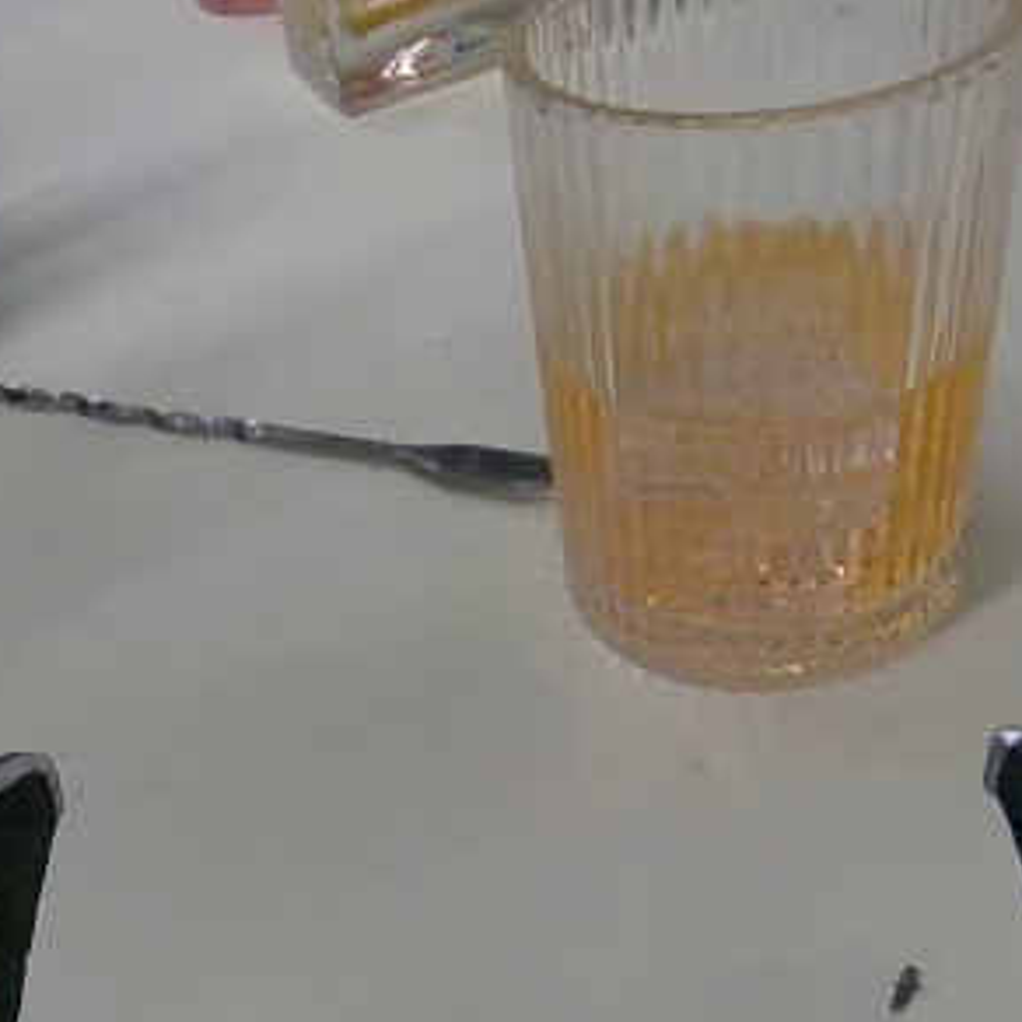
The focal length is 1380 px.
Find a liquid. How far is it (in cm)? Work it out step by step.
Location: (764, 495)
Edges: (554, 456), (974, 456)
Size in pixels = 974 - 554 = 420 px
Actual size ≈ 6.1 cm
Distance from the camera = focal length × actual size / size in pixels = 1380 × 6.1 / 420 = 20.0 cm
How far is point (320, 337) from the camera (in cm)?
31.1
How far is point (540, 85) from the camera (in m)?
0.17
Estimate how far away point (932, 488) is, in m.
0.20
